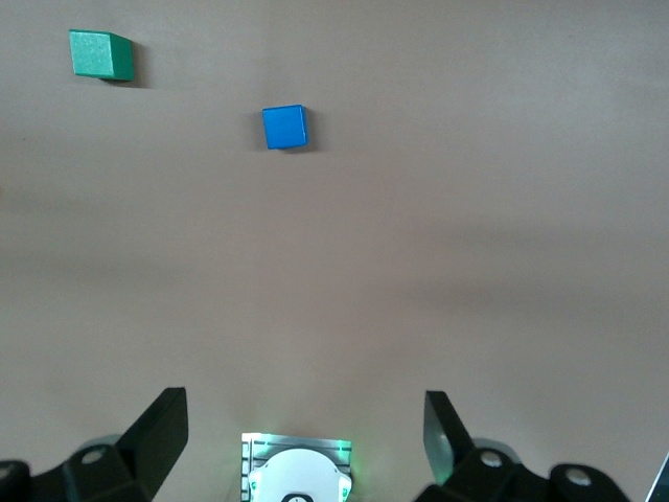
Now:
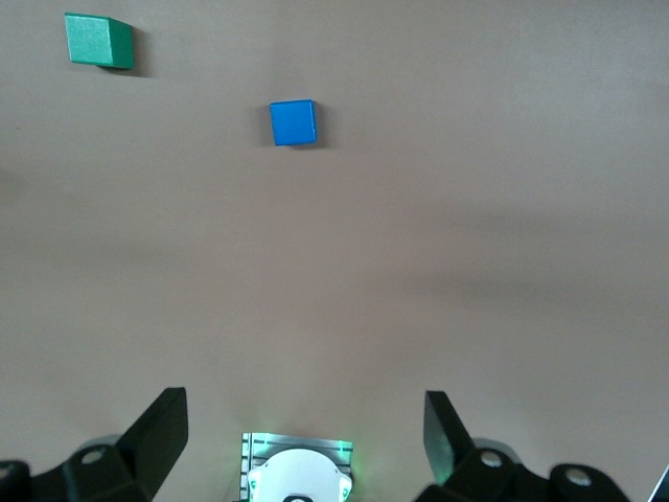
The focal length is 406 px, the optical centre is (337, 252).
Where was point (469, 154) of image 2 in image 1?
[455, 153]
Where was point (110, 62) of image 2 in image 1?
[111, 74]
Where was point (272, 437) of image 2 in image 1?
[272, 438]
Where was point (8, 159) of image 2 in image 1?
[15, 168]
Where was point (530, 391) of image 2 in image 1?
[525, 386]
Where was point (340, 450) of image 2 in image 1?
[339, 449]
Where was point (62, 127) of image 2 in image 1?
[66, 136]
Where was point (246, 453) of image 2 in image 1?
[246, 455]
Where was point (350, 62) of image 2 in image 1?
[338, 69]
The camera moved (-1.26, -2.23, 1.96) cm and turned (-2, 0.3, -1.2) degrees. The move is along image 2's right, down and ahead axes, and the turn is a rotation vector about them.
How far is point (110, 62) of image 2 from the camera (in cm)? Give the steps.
Same point in image 1: (111, 74)
Lens distortion: small
Corrected for the turn = (111, 74) rotated by (2, -0.3, 1.2) degrees = (108, 51)
Disparity in y = 51 - 62 = -11 px
Pixels from centre = 51 - 252 = -201 px
Depth = (focal length * move down - pixels from centre * move ahead) / disparity = (406 * (-2.23) - (-201) * 1.96) / (-11) = (-905.38 - (-393.96)) / (-11) = -511.42 / (-11) = 46.5 cm
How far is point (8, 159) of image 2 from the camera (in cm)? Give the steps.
Same point in image 1: (15, 168)
Lens distortion: small
Corrected for the turn = (15, 168) rotated by (2, -0.3, 1.2) degrees = (11, 146)
Disparity in y = 146 - 159 = -13 px
Pixels from centre = 146 - 252 = -106 px
Depth = (focal length * move down - pixels from centre * move ahead) / disparity = (406 * (-2.23) - (-106) * 1.96) / (-13) = (-905.38 - (-207.76)) / (-13) = -697.62 / (-13) = 53.7 cm
